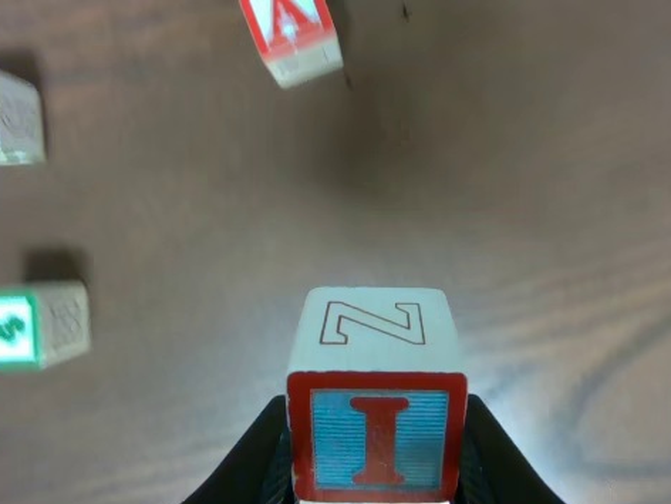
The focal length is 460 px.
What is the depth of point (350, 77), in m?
0.199
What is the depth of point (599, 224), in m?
0.200
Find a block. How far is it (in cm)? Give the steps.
Location: (377, 382)
Opposite edges: (287, 395), (466, 395)
Apparent span = 466 - 287 = 179 px
True span ≈ 3.0 cm
Depth = focal length · true span / apparent span = 460 · 3.0 / 179 = 7.7 cm
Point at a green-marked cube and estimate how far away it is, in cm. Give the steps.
Location: (23, 322)
Opposite edges: (23, 287), (29, 370)
Apparent span = √((29 - 23)² + (370 - 287)²) = 83 px
True span ≈ 3.2 cm
Depth = focal length · true span / apparent span = 460 · 3.2 / 83 = 17.7 cm
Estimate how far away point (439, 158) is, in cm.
20.0
